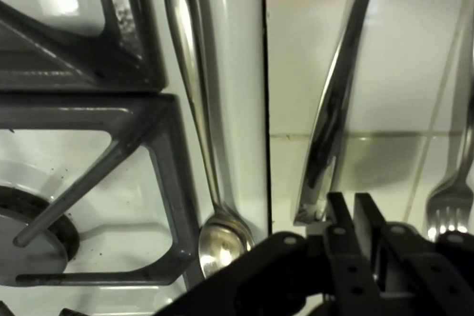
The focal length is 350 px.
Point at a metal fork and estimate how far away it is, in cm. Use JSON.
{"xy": [451, 196], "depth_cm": 19.6}
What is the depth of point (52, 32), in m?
0.128
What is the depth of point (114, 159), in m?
0.162
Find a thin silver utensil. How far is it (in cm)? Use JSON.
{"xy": [322, 150], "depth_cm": 17.5}
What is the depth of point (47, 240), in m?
0.224
